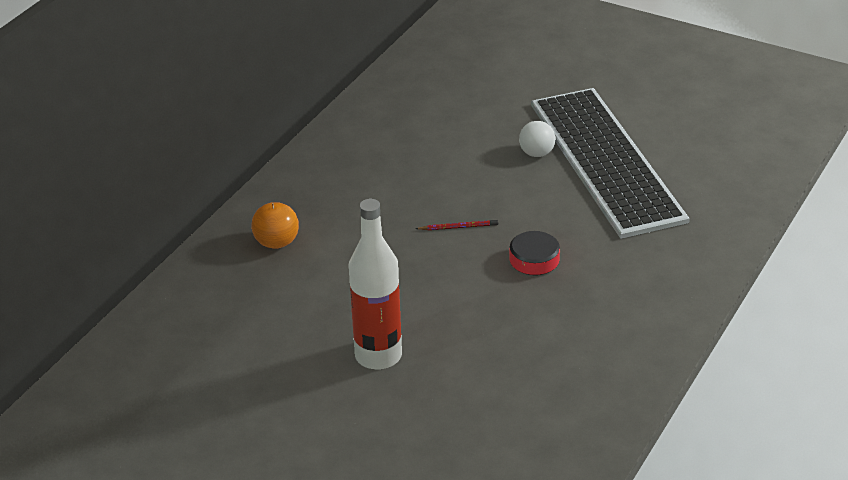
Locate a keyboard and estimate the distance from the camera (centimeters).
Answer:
(609, 164), 294.5 centimeters

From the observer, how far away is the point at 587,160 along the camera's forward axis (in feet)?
9.698

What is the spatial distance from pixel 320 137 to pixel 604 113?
54.0 cm

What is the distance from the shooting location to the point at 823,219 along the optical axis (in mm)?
4315

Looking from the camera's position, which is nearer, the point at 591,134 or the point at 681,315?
the point at 681,315

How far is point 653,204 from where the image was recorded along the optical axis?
285.3cm

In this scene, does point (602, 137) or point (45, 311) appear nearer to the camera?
point (45, 311)

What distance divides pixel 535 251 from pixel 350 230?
1.110ft

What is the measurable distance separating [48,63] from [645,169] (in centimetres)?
109.2

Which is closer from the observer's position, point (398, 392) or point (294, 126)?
point (398, 392)

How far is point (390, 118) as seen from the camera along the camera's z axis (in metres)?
3.105

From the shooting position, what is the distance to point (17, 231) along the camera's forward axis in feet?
8.211

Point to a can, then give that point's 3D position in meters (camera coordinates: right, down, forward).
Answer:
(534, 253), at (0.186, 0.023, 2.725)

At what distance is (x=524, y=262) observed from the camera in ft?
8.916

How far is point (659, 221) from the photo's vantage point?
110.91 inches

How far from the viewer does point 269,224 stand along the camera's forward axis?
2758mm

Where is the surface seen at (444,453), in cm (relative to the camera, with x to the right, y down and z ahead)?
(3.1, 31.9, 242.1)

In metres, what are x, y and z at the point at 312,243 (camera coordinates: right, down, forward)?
(-0.194, 0.006, 2.815)

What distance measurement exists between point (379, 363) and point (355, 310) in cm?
10.6
